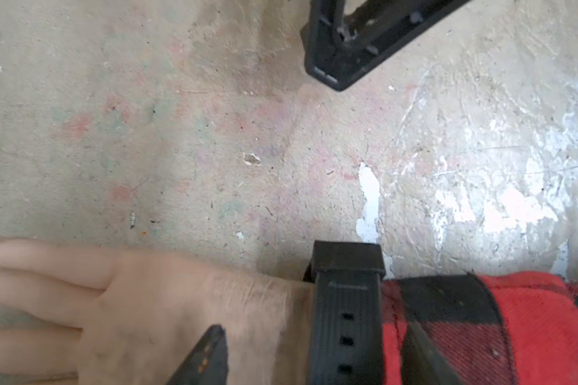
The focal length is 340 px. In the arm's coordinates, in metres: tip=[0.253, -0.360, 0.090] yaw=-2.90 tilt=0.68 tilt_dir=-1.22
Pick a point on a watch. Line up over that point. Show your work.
Watch: at (343, 343)
Spot straight below the gripper: (320, 336)
Error right in the image ≈ 0.007 m
Error up in the image ≈ -0.003 m
Image right, in the arm's axes = (cos(yaw), sin(yaw)) = (cos(-2.90), sin(-2.90)) = (-0.971, -0.239)
Image up, in the arm's axes = (-sin(yaw), cos(yaw)) = (0.239, -0.971)
Move = error right * image right + error up * image up = 0.007 * (-0.971, -0.239) + (-0.003) * (0.239, -0.971) = (-0.008, 0.001) m
New position = tip + move = (0.253, -0.360) + (-0.008, 0.001) = (0.245, -0.359) m
Length of the move = sqrt((-0.008)^2 + 0.001^2) = 0.008 m
Already lined up (within 0.02 m)? 0.008 < 0.02, so yes
